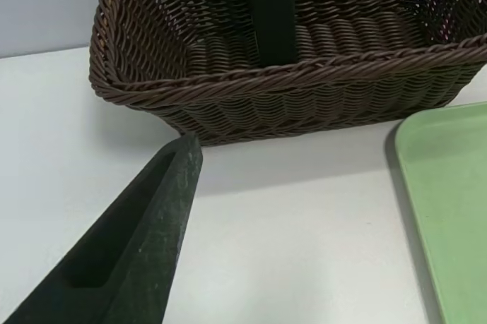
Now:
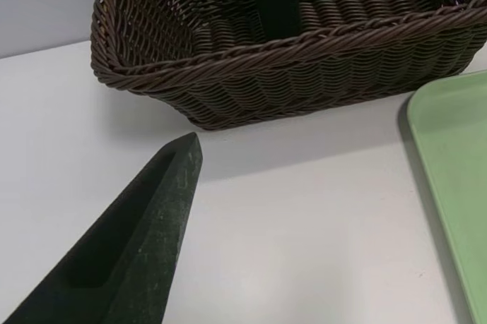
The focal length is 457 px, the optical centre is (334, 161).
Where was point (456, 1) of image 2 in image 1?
[446, 35]
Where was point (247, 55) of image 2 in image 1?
[246, 79]
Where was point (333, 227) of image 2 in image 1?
[319, 249]
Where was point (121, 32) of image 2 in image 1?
[120, 46]
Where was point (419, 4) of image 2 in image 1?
[410, 35]
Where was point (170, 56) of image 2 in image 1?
[166, 72]
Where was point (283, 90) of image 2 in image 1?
[276, 112]
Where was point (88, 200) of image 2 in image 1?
[74, 210]
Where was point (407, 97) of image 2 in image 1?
[395, 124]
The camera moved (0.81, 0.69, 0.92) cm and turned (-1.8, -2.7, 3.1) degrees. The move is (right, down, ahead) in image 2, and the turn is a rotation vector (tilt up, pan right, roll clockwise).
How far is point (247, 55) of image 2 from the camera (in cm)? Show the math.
Same point in image 1: (246, 79)
Lens distortion: small
With the camera's turn undone = (246, 79) rotated by (1.8, 2.7, -3.1) degrees = (263, 69)
Disparity in x = 263 - 247 = 16 px
Pixels from centre = 263 - 334 = -71 px
Depth = (focal length · move right - pixels from centre · move ahead) / disparity = (457 · 0.81 - (-71) · 0.92) / 16 = (370.17 - (-65.32)) / 16 = 435.49 / 16 = 27.2 cm
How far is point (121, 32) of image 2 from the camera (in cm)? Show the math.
Same point in image 1: (120, 46)
Lens distortion: small
With the camera's turn undone = (120, 46) rotated by (1.8, 2.7, -3.1) degrees = (138, 44)
Disparity in x = 138 - 121 = 17 px
Pixels from centre = 138 - 334 = -196 px
Depth = (focal length · move right - pixels from centre · move ahead) / disparity = (457 · 0.81 - (-196) · 0.92) / 17 = (370.17 - (-180.32)) / 17 = 550.49 / 17 = 32.4 cm
